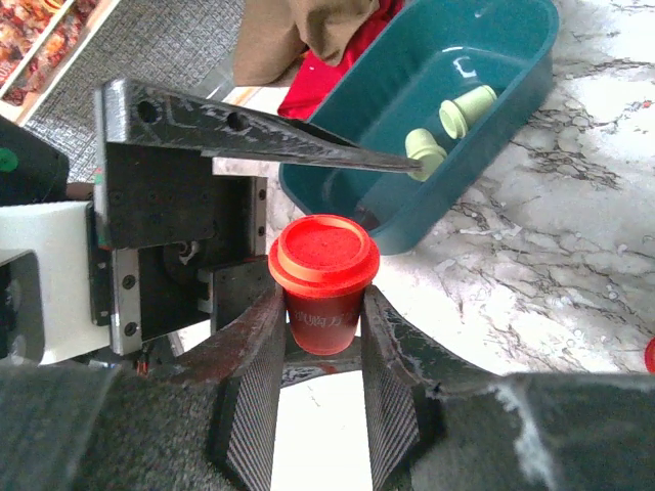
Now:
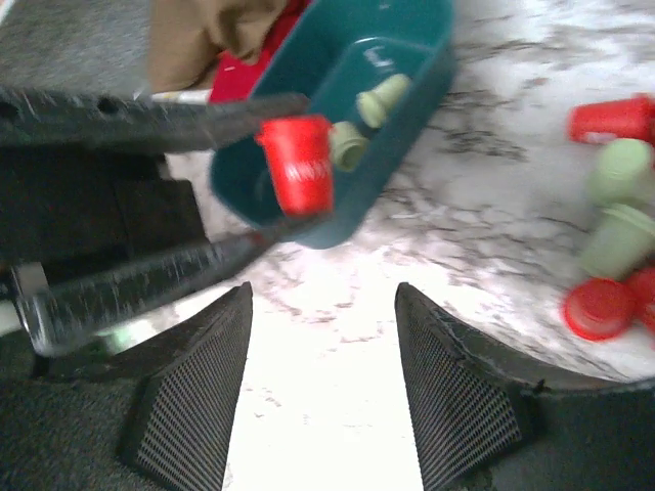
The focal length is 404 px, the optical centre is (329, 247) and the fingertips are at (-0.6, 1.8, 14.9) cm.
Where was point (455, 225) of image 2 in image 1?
[530, 248]
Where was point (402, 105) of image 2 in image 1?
[488, 117]
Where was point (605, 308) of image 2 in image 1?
out of view
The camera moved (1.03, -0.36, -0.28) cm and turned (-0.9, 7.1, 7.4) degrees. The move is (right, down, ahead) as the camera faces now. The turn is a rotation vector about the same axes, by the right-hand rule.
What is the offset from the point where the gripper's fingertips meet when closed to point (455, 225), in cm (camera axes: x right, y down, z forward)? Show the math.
Match in image 1: (530, 248)
Lens distortion: small
Without the rotation = (530, 248) rotated by (0.9, -7.1, -7.4) degrees = (469, 220)
Disparity in x = 469 - 455 = 14 px
Pixels from centre = 469 - 329 = 140 px
Depth = (focal length × move right - pixels from centre × move ahead) / disparity = (404 × 1.03 - 140 × (-0.28)) / 14 = (416.12 - (-39.2)) / 14 = 455.32 / 14 = 32.5 cm
Right of the camera = (x - centre x) × depth / focal length = (455 - 329) × 32.5 / 404 = 10.1 cm
Down from the camera = (y - centre y) × depth / focal length = (225 - 247) × 32.5 / 404 = -1.8 cm
Offset = (right, down, depth) - fingertips = (10.1, -1.8, 32.5) - (-0.6, 1.8, 14.9) = (10.7, -3.6, 17.6) cm
Between the fingers? no
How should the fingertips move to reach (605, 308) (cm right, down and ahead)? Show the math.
Match in image 1: out of view, so can't triangulate
Depth ≈ 22.0 cm
Right of the camera ≈ 15.2 cm
Down from the camera ≈ 3.3 cm
Offset = (right, down, depth) - fingertips = (15.2, 3.3, 22.0) - (-0.6, 1.8, 14.9) = (15.8, 1.5, 7.1) cm
Between the fingers? no
